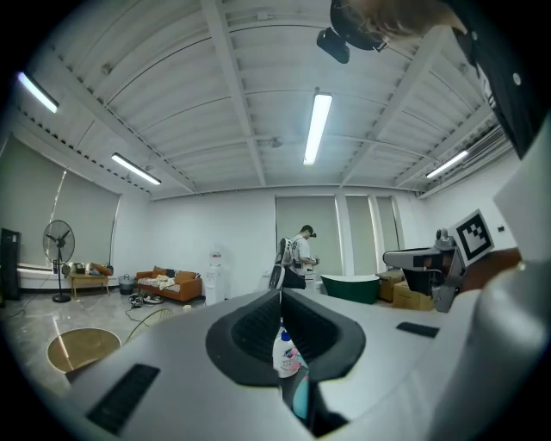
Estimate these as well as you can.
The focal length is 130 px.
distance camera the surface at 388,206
Its depth is about 3.04 m.

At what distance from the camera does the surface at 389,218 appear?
Estimated at 2.97 m.

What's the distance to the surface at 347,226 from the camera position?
About 2.91 m from the camera.

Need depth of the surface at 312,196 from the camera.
The surface at 312,196 sits about 3.16 m away.

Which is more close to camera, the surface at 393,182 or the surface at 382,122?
Closer: the surface at 382,122

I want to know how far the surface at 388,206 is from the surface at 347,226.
Straight line: 1.61 m.

